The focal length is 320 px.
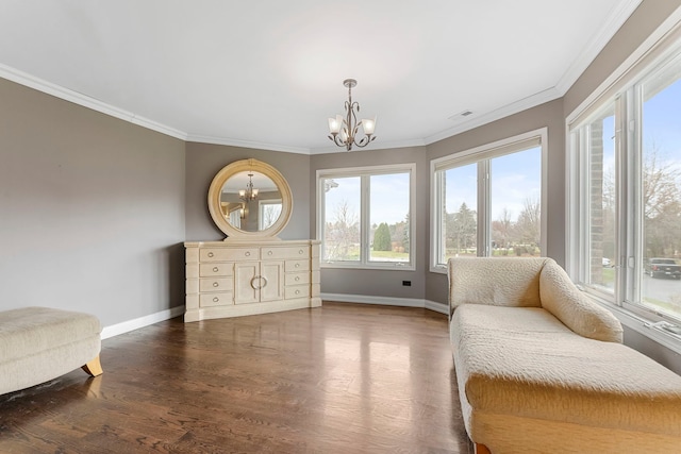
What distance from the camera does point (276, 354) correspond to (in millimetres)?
2859

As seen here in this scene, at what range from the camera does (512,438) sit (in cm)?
120

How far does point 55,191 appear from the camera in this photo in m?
2.89

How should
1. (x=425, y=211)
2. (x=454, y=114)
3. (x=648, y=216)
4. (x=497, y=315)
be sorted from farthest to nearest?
1. (x=425, y=211)
2. (x=454, y=114)
3. (x=497, y=315)
4. (x=648, y=216)

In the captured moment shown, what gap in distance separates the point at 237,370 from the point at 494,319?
6.34 ft

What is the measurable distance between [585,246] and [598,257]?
9.1 inches

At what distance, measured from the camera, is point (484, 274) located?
2.60 meters

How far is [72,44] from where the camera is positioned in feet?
7.27

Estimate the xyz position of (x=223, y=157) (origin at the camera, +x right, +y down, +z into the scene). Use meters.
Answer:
(-1.65, -0.98, 4.55)

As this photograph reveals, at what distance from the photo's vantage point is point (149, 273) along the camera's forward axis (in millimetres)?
3832

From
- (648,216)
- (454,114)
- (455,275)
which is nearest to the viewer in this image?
(648,216)

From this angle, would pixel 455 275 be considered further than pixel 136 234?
No

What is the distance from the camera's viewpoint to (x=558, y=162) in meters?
2.95

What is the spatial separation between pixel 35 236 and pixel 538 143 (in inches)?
184

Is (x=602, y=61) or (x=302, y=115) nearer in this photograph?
(x=602, y=61)

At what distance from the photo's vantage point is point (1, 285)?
2525mm

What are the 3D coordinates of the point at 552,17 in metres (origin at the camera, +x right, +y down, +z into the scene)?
(1.31, -1.30, 1.99)

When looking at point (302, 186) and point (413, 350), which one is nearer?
point (413, 350)

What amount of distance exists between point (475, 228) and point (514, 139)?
1.12 m

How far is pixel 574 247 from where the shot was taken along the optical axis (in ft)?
9.07

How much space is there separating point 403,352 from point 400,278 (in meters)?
1.88

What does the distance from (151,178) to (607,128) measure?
14.6ft

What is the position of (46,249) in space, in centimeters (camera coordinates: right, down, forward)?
(-257, 19, 281)
